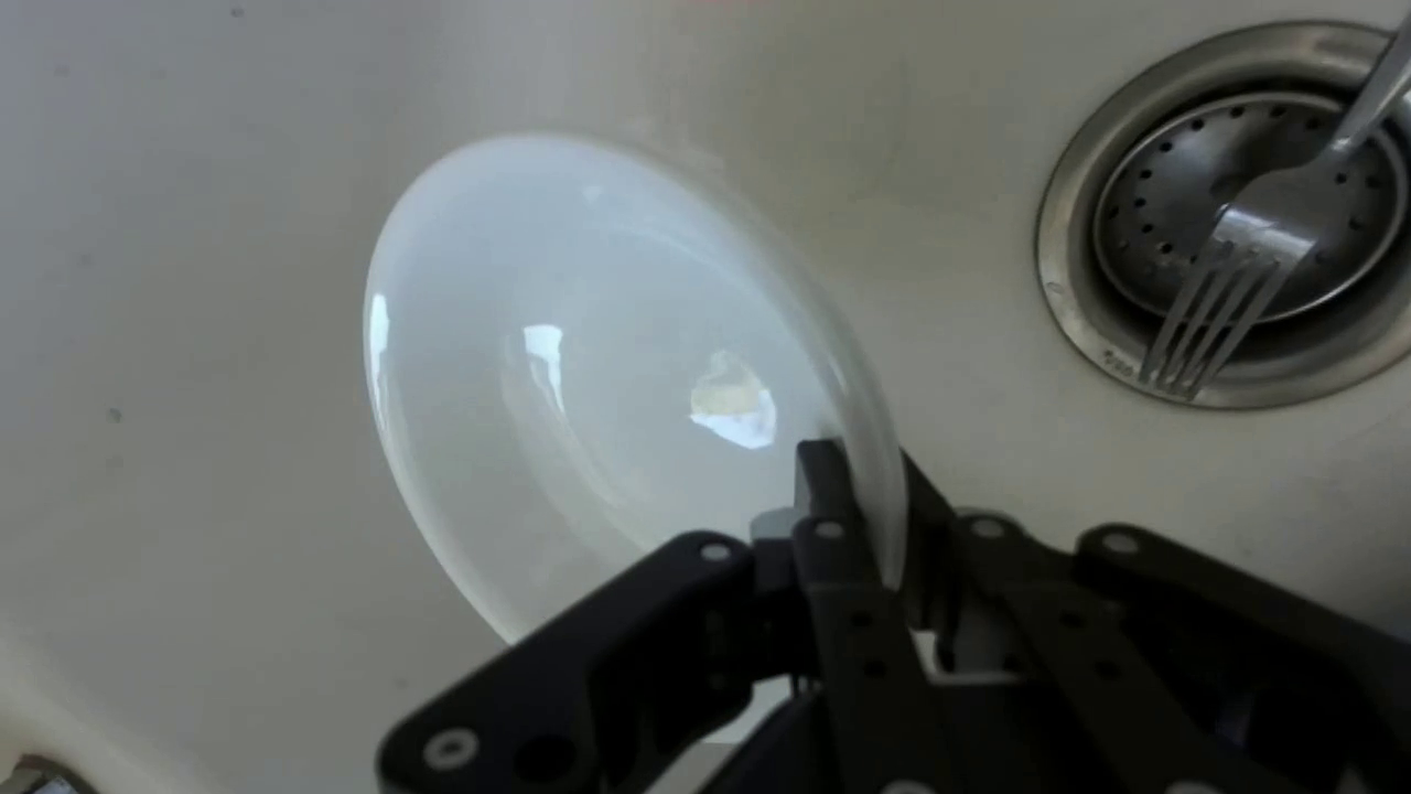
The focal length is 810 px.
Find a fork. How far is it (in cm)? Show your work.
Pixel: (1257, 249)
Opposite edges: (1251, 180), (1318, 232)
Span in pixels = √((1318 - 1251)² + (232 - 180)²) = 85 px
Actual span ≈ 2.5 cm
Distance from the camera = focal length · actual span / span in pixels = 810 · 2.5 / 85 = 23.8 cm
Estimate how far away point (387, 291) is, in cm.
19.4
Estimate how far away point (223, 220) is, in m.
0.254
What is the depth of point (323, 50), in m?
0.255
